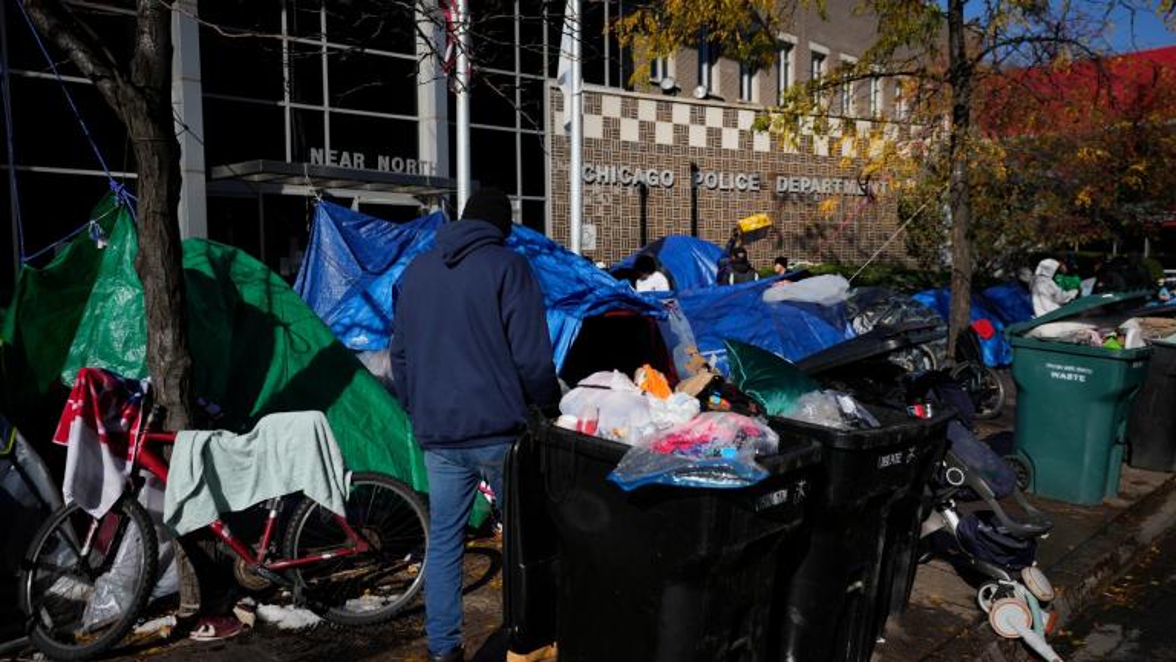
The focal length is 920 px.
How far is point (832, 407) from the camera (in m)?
3.54
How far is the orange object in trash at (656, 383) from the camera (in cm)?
339.8
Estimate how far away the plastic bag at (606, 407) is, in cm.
318.9
